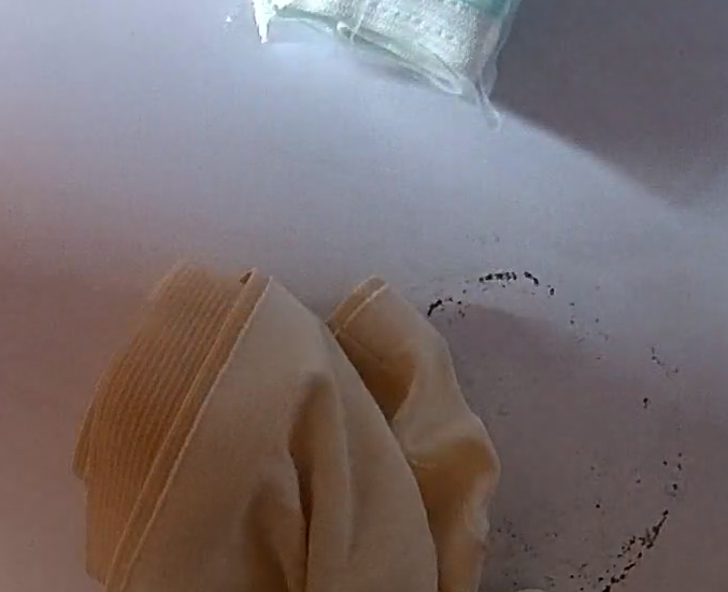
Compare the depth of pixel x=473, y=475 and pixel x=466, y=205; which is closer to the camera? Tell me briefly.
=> Going with pixel x=473, y=475.
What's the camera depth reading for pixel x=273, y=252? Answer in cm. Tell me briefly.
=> Close to 12.6cm.
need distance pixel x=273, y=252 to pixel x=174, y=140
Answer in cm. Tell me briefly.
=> ~3.1cm
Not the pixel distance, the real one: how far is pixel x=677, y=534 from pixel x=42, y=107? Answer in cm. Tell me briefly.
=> Close to 16.5cm.
